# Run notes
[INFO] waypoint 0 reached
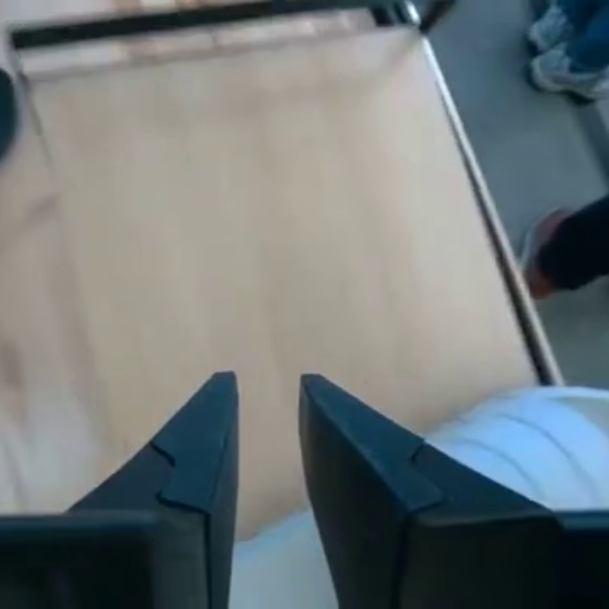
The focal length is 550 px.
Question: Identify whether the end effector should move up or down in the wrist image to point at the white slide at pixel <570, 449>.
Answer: down

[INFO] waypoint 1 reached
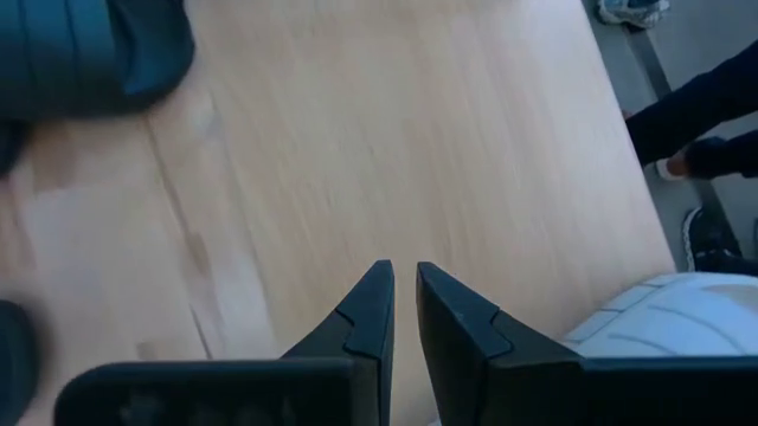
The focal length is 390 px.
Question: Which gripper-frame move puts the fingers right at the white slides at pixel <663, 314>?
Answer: right: 10.7 centimeters, then down: 3.9 centimeters, then forward: 3.7 centimeters

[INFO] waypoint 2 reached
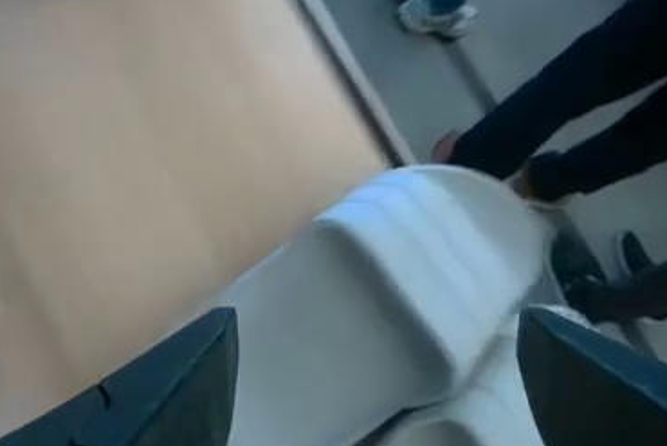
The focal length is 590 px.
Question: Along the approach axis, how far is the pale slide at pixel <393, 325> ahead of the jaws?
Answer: 14.2 centimeters

